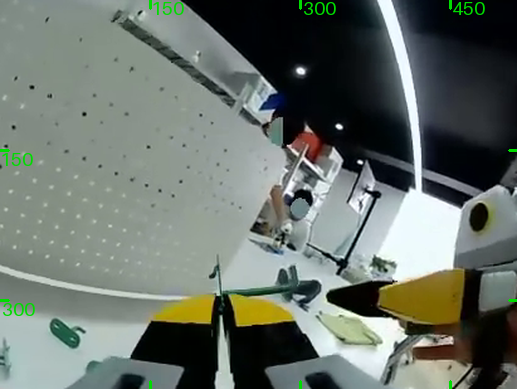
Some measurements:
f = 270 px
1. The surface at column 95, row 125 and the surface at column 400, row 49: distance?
~228.6 centimeters
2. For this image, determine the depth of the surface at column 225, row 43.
~299.8 centimeters
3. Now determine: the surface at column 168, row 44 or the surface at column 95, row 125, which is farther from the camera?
the surface at column 168, row 44
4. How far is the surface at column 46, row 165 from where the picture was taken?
~24.3 centimeters
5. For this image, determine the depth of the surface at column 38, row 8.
~15.9 centimeters
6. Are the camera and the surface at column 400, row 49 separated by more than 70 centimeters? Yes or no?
yes
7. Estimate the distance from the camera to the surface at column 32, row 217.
~24.8 centimeters
